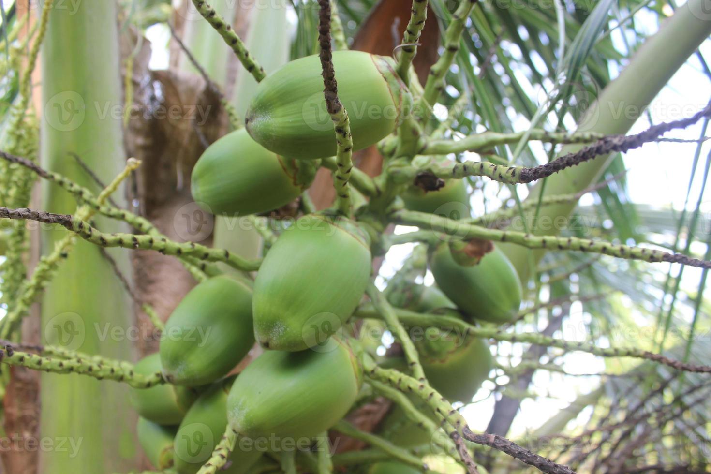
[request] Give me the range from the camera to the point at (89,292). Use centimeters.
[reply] ~87.7 centimeters
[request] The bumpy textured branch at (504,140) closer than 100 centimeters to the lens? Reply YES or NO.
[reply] YES
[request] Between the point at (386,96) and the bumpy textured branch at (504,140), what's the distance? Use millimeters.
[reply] ~121 millimeters
